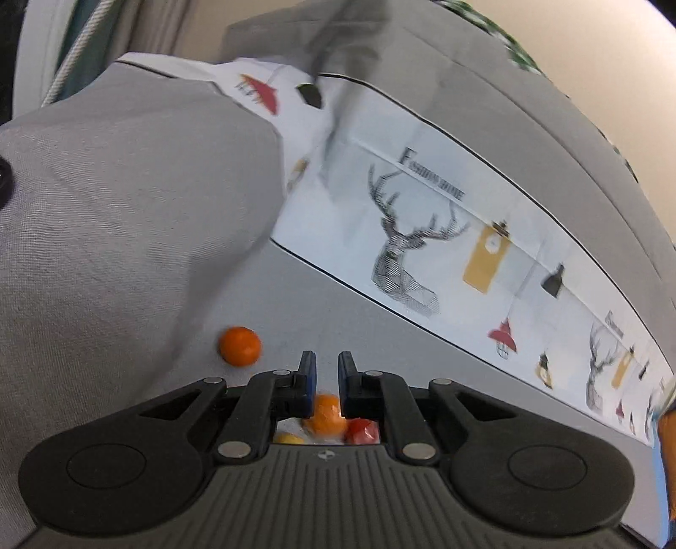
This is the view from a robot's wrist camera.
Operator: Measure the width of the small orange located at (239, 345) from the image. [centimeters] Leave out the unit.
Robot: 4.1
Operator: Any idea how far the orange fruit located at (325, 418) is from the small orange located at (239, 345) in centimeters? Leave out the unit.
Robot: 10.0
